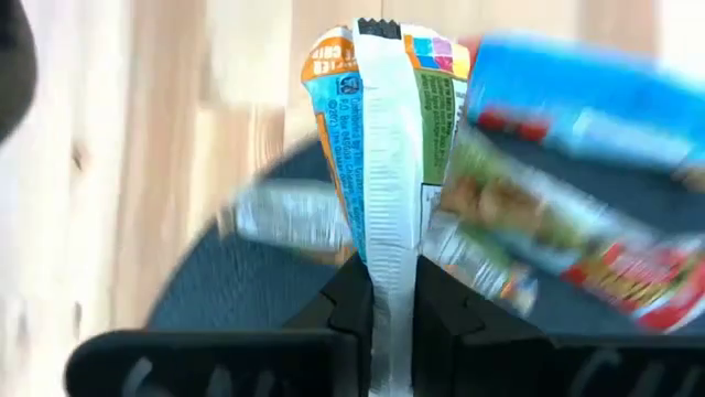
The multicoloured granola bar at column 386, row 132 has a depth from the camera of 8.0 centimetres.
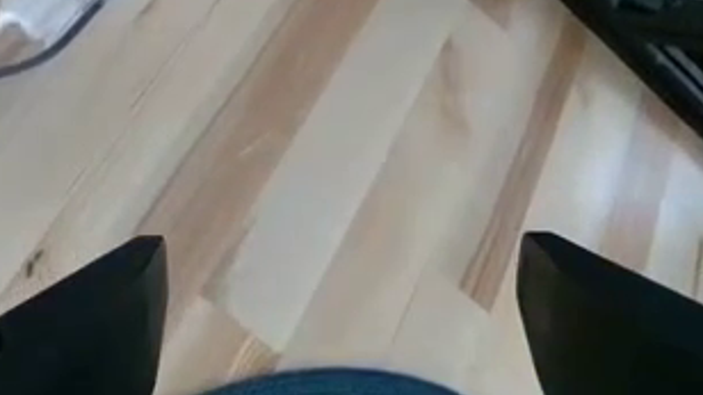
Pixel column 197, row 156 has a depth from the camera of 30.8 centimetres.
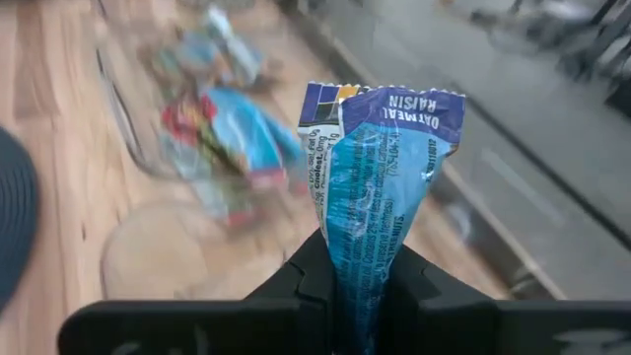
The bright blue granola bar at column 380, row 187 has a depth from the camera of 7.1 centimetres.
